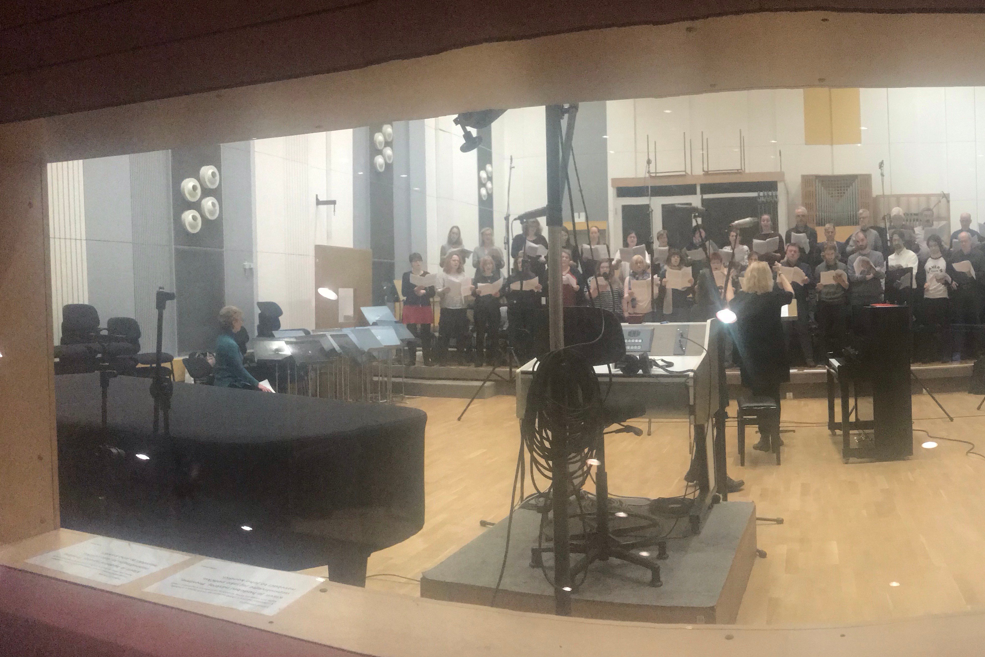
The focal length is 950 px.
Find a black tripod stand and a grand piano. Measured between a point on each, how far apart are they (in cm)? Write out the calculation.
Black tripod stand: at (157, 374), depth ≈ 435.7 cm
Grand piano: at (240, 474), depth ≈ 422.5 cm
Difference in the image plane ≈ 62.1 cm
Depth difference = 435.7 - 422.5 = 13.2 cm
Straight-line distance = √(difference in the image plane² + depth difference²) = √(62.1² + 13.2²) = 63.5 cm
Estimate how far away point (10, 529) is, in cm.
402.6
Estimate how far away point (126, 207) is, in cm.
439.3
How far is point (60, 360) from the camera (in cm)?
416.4
